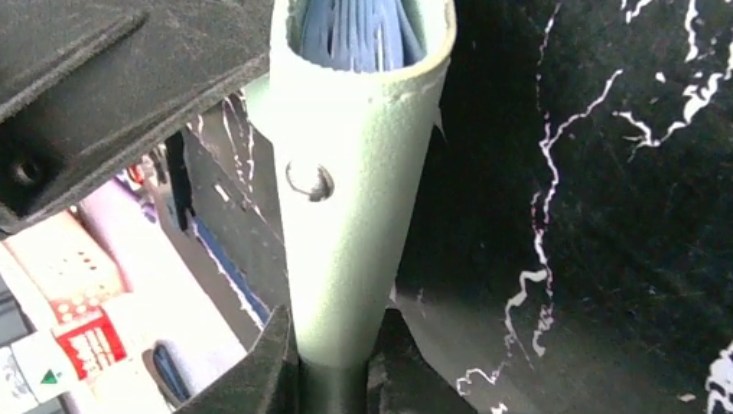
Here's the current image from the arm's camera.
Could you check which is nearer to the camera, pixel 160,372 or pixel 23,116?
Going with pixel 23,116.
Looking at this photo, what's the depth of pixel 589,144?
Around 9.9 centimetres.
Does the camera see pixel 20,215 from a shorter distance than pixel 713,192? True or false?
False
How far back from the lens is pixel 443,166?
Close to 13.2 centimetres.
Please give distance of pixel 23,116 from pixel 443,166.
My estimate is 9.2 centimetres.
What's the camera depth reading for pixel 80,325?
It's 61.5 centimetres away.
Please give distance of pixel 713,192 from pixel 589,144.
The distance is about 2.0 centimetres.
